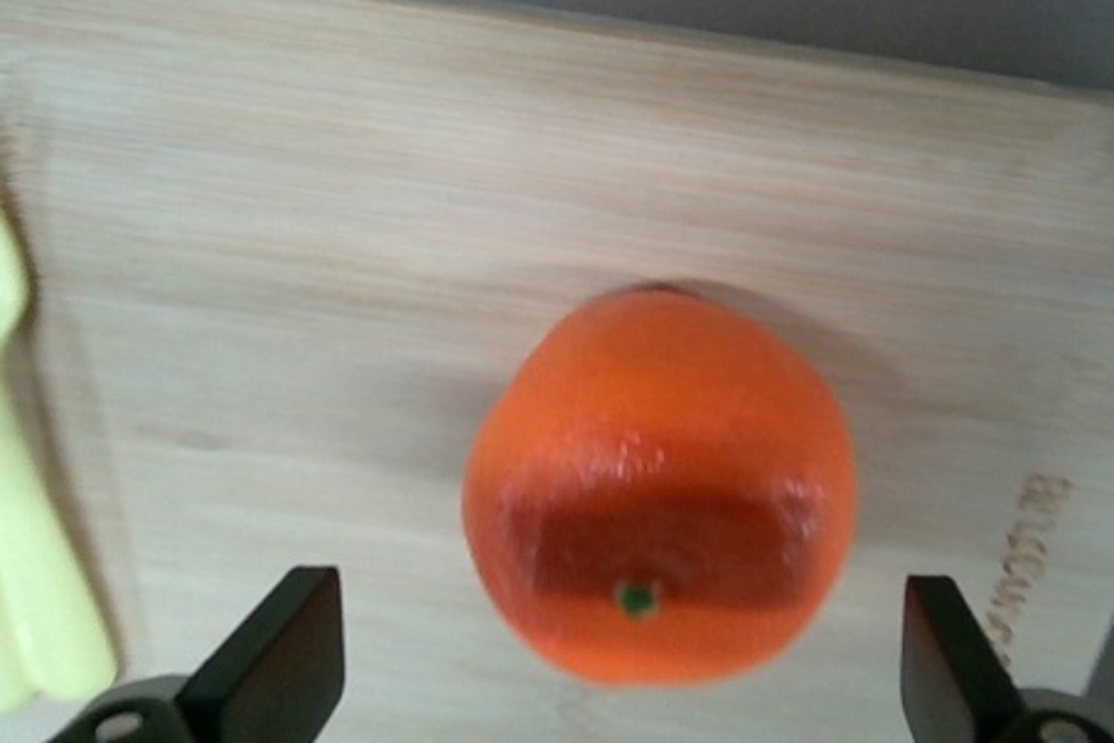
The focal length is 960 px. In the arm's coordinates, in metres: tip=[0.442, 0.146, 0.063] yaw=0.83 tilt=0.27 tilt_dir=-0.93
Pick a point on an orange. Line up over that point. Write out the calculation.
Orange: pixel (662, 476)
Where the gripper would land: (626, 611)
Error right in the image ≈ 0.007 m
Error up in the image ≈ 0.027 m
Image right, in the arm's axes = (cos(yaw), sin(yaw)) = (cos(0.83), sin(0.83)) = (0.675, 0.738)
Image up, in the arm's axes = (-sin(yaw), cos(yaw)) = (-0.738, 0.675)
Move = error right × image right + error up × image up = 0.007 × (0.675, 0.738) + 0.027 × (-0.738, 0.675) = (-0.015, 0.023) m
Target = tip + move = (0.442, 0.146) + (-0.015, 0.023) = (0.427, 0.169) m
Distance to move = √((-0.015)² + 0.023²) = 0.027 m
Lined up before the move (within 0.02 m)? 0.027 ≥ 0.02, so no
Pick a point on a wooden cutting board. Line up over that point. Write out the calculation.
Wooden cutting board: pixel (308, 207)
Where the gripper would land: (626, 611)
Error right in the image ≈ -0.070 m
Error up in the image ≈ 0.060 m
Image right, in the arm's axes = (cos(yaw), sin(yaw)) = (cos(0.83), sin(0.83)) = (0.675, 0.738)
Image up, in the arm's axes = (-sin(yaw), cos(yaw)) = (-0.738, 0.675)
Move = error right × image right + error up × image up = -0.070 × (0.675, 0.738) + 0.060 × (-0.738, 0.675) = (-0.092, -0.011) m
Target = tip + move = (0.442, 0.146) + (-0.092, -0.011) = (0.350, 0.135) m
Distance to move = √((-0.092)² + (-0.011)²) = 0.093 m
Lined up before the move (within 0.02 m)? 0.093 ≥ 0.02, so no
